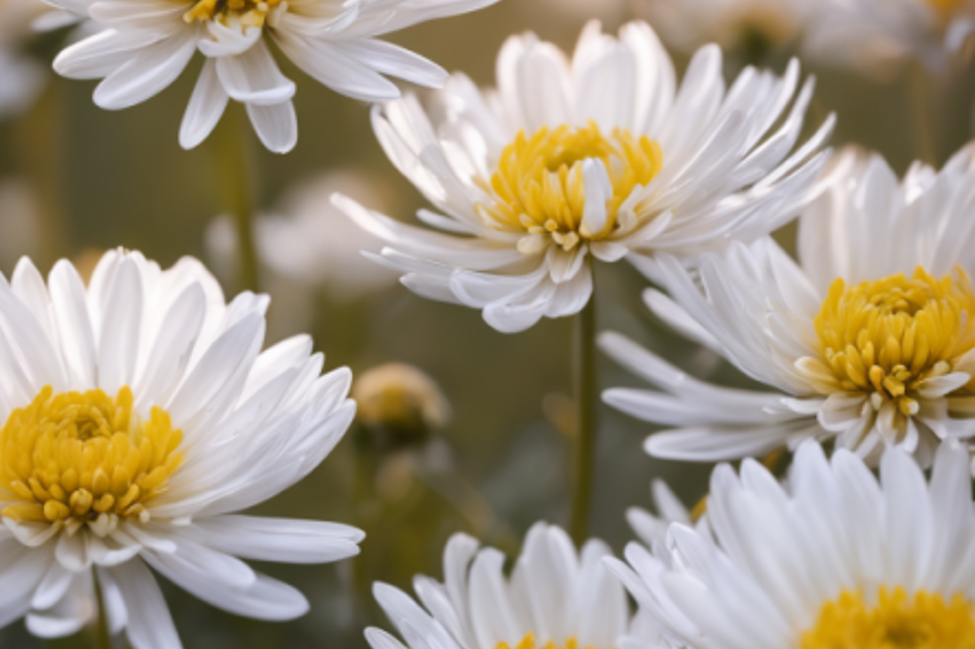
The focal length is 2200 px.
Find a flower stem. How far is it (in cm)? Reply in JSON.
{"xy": [584, 414], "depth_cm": 21.5}
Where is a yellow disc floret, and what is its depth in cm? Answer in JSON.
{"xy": [75, 460], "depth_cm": 18.8}
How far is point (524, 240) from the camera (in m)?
0.210
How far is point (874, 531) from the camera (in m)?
0.178
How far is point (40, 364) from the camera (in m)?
0.195
